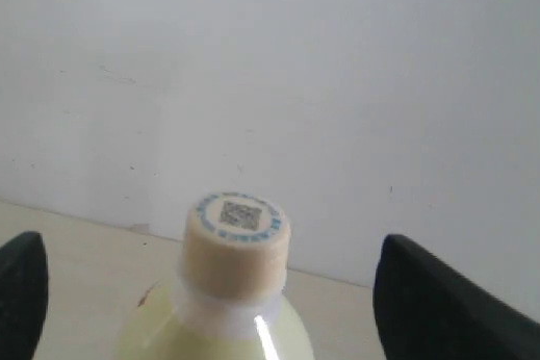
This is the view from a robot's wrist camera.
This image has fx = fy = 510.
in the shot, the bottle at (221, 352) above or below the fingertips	Below.
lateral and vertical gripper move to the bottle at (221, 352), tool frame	1 mm to the right; 32 mm down.
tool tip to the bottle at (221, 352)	32 mm.
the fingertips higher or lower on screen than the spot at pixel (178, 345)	Higher.
